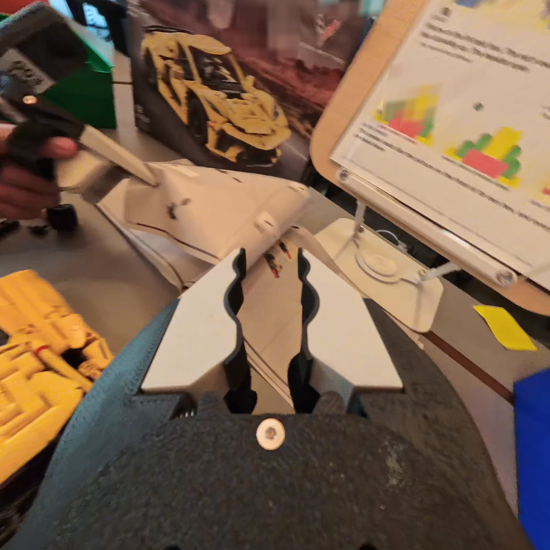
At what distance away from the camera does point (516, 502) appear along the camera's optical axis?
21.9cm

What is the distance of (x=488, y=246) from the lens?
228mm

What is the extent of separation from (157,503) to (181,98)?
516 millimetres

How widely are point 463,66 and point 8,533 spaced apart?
18.31 inches

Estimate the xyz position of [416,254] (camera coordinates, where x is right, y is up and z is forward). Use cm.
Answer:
(105.7, 15.6, 172.8)

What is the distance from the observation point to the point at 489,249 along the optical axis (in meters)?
0.228

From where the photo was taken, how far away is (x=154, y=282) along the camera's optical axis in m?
0.269

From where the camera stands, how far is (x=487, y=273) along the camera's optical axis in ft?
0.715

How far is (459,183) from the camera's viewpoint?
234mm

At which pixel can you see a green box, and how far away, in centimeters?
(89, 89), 39.9 centimeters

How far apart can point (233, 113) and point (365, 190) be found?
25.7cm

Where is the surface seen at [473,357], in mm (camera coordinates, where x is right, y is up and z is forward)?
(282, -117, 328)

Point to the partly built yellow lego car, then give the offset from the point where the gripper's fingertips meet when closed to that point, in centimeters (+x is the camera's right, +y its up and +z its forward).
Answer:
(38, 342), offset (-15.3, -5.9, -0.2)

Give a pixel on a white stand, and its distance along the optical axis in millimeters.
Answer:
(387, 267), 392 millimeters

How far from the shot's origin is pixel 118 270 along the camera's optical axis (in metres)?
0.266

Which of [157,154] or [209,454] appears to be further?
[157,154]

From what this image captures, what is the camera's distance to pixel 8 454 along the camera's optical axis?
0.111 metres

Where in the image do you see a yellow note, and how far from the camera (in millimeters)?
(506, 330), 385 millimeters

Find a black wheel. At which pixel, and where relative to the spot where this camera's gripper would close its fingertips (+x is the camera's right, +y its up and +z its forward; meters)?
[61,217], offset (-0.246, 0.051, 0.114)

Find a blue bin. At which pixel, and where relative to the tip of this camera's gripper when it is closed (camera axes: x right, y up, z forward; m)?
(532,446), offset (0.267, -0.192, 0.086)

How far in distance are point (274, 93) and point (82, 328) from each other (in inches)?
14.30

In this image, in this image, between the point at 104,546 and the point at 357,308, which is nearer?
the point at 104,546

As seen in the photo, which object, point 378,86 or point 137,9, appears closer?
point 378,86
